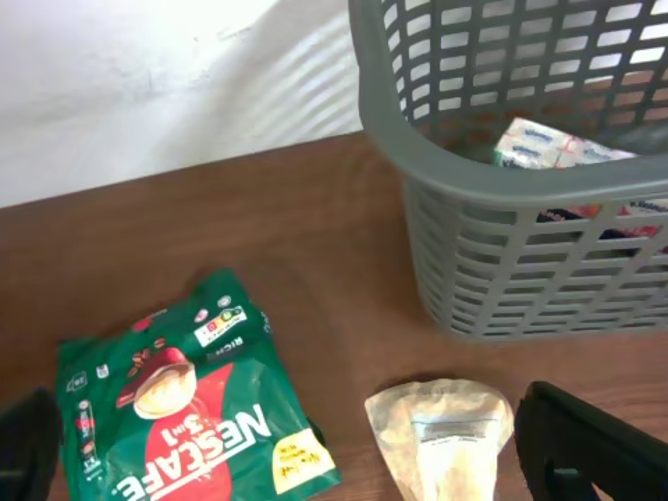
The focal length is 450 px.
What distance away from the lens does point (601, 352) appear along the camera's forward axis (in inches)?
16.55

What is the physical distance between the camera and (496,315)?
1.156 feet

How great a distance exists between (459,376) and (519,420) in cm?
34.0

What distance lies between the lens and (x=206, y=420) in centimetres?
35.9

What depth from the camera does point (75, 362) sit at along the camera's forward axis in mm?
407

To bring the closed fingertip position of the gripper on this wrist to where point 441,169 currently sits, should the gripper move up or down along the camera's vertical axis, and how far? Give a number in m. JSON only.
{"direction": "up", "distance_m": 0.068}

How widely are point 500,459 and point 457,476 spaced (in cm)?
6.8

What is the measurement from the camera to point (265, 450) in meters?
0.366

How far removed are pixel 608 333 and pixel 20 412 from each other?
469 mm

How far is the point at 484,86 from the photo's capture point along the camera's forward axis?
465mm

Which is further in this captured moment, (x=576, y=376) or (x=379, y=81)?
(x=576, y=376)

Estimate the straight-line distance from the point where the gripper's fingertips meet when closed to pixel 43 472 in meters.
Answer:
0.051

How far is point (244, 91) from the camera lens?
1.772 feet

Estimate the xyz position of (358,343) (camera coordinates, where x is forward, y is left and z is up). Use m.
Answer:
(0.450, -0.023, -0.091)

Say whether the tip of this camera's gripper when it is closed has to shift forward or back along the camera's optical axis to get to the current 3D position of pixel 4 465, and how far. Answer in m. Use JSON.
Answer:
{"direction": "back", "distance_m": 0.023}

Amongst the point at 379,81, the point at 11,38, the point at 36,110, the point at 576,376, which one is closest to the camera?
the point at 379,81

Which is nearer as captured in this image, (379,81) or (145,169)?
(379,81)

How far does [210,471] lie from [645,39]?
0.540 metres

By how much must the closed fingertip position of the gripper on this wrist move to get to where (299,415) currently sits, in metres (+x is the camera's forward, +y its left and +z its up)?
(0.265, 0.020, -0.098)

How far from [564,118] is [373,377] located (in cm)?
34.1

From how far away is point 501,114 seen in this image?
1.619 ft

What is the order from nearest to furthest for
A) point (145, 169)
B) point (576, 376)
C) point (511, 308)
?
point (511, 308)
point (576, 376)
point (145, 169)

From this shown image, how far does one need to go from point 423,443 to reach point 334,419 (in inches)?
3.61

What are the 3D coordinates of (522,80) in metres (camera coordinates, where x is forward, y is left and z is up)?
(0.461, -0.186, 0.169)

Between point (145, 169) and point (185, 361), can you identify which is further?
point (145, 169)

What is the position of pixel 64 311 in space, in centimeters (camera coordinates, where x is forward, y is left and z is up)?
(51.0, 32.0, -7.2)

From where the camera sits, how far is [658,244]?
0.250m
